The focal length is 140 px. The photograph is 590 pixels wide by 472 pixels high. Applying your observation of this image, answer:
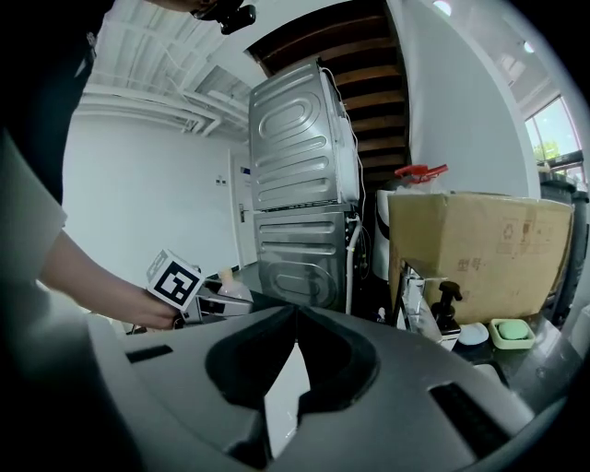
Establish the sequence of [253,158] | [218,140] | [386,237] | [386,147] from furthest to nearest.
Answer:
1. [218,140]
2. [386,147]
3. [386,237]
4. [253,158]

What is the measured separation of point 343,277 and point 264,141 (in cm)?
77.6

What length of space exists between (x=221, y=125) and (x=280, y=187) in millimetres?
2380

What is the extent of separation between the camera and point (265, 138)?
635 mm

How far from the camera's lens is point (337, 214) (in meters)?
0.536

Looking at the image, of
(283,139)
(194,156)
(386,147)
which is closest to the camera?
(283,139)

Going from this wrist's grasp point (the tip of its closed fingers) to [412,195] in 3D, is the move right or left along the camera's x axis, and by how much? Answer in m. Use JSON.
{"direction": "right", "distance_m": 0.307}

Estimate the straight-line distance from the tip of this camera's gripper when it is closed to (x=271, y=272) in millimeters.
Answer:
692

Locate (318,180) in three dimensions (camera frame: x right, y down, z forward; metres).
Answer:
(0.092, -0.233, 0.551)

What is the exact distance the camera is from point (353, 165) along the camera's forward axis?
518 mm

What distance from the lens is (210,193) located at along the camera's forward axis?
187.1 cm

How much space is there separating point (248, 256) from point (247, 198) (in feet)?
3.577

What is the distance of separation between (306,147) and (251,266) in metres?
2.332

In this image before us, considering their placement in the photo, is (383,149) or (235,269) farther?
(235,269)

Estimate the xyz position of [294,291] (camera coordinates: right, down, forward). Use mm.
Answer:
(-10, 294, 708)

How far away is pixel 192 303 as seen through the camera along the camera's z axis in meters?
0.178

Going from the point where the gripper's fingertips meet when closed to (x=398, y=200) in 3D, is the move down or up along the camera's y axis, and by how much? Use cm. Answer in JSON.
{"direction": "up", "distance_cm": 17.3}

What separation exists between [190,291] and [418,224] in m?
0.465

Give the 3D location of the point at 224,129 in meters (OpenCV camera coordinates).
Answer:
(-1.251, -1.864, 1.914)

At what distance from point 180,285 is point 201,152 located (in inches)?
93.49

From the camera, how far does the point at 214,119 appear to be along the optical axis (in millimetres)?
1376

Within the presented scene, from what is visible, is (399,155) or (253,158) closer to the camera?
(253,158)

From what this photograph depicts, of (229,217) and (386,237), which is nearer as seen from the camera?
(386,237)

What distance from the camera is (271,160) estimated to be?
2.109 ft

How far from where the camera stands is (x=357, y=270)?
23.90 inches

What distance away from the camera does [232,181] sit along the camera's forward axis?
2189 millimetres

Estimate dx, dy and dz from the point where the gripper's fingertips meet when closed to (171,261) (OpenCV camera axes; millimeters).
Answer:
(-174, -17, 54)
